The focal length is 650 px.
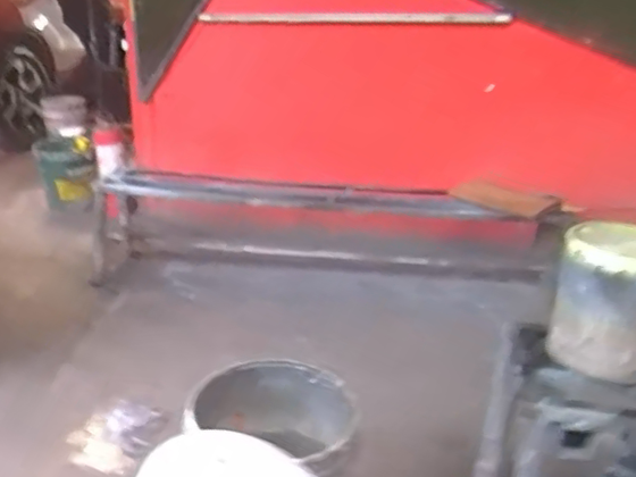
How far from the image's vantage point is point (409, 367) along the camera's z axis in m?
2.17

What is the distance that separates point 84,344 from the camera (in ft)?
6.42

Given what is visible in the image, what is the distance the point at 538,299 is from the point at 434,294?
34.1 cm

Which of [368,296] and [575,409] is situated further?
[368,296]

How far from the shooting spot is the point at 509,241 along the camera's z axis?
219.7cm

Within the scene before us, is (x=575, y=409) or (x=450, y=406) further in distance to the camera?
(x=450, y=406)

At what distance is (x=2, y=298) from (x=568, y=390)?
66.05 inches

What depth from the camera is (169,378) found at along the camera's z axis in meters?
1.83

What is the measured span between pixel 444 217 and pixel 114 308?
1144mm

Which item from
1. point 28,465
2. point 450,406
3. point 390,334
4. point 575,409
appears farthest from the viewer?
point 390,334

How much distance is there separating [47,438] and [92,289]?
2.567 feet

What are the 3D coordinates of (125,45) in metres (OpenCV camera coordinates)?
(-0.804, -0.804, 2.677)

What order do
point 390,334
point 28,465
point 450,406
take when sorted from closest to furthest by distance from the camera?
point 28,465 → point 450,406 → point 390,334

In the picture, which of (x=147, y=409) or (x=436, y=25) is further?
(x=436, y=25)

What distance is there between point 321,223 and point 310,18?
0.80m

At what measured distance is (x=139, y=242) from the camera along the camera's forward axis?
8.052ft

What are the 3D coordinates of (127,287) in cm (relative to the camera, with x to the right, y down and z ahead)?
(-67.3, 17.5, 227.4)

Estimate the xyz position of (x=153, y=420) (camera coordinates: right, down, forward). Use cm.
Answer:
(-41.0, 45.6, 161.5)

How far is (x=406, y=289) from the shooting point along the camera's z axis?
234.5cm

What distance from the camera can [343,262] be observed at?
2332mm

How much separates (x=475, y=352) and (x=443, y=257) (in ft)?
1.15

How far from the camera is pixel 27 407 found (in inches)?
64.84

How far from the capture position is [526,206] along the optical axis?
86.52 inches
